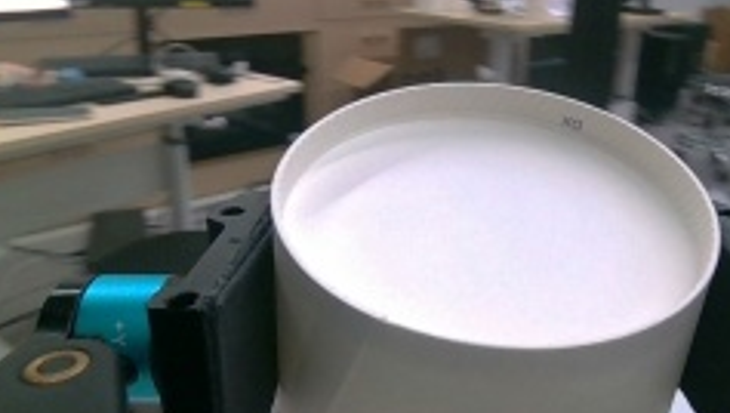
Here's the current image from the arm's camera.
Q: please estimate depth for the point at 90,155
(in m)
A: 1.8
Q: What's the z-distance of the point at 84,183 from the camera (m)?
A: 1.8
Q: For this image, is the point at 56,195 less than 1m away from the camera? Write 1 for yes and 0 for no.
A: 0
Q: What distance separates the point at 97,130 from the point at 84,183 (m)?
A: 0.5
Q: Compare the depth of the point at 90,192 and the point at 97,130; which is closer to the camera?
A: point at 97,130
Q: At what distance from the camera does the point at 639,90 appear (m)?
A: 4.0
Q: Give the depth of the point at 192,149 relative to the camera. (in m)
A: 2.7
